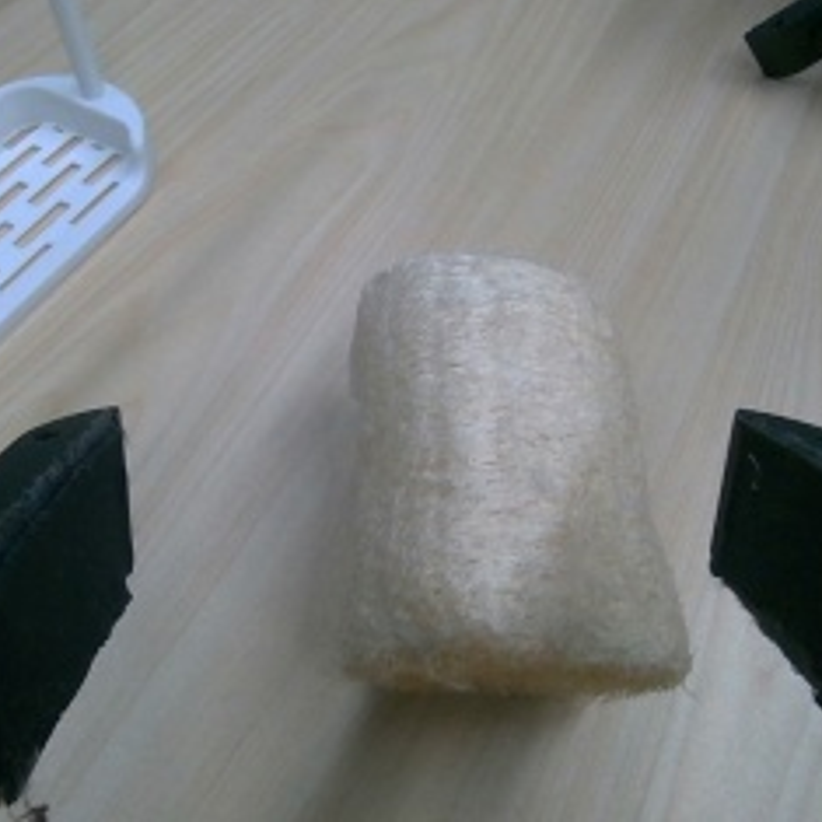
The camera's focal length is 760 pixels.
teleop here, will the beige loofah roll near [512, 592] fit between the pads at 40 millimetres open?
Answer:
No.
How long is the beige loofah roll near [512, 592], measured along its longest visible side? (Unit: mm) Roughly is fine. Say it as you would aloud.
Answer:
Eighty-one millimetres.
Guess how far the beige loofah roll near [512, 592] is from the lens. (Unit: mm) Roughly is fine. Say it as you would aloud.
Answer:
One hundred twenty millimetres.
